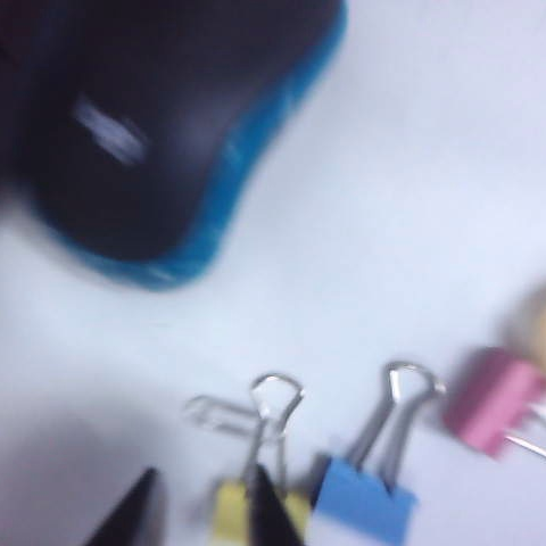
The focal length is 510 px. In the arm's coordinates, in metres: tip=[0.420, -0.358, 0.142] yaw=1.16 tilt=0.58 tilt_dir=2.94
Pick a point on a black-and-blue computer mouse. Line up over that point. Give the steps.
Black-and-blue computer mouse: at (159, 101)
Spot straight below the gripper: (250, 420)
Error right in the picture ~ -0.012 m
Error up in the picture ~ 0.073 m
Picture right, in the arm's axes = (cos(yaw), sin(yaw)) = (cos(1.16), sin(1.16)) = (0.399, 0.917)
Picture up, in the arm's axes = (-sin(yaw), cos(yaw)) = (-0.917, 0.399)
Move = error right * picture right + error up * picture up = -0.012 * (0.399, 0.917) + 0.073 * (-0.917, 0.399) = (-0.072, 0.018) m
Target = tip + move = (0.420, -0.358) + (-0.072, 0.018) = (0.348, -0.340) m
Length of the move = sqrt((-0.072)**2 + 0.018**2) = 0.074 m
Lined up before moving (within 0.02 m)? 0.074 >= 0.02, so no
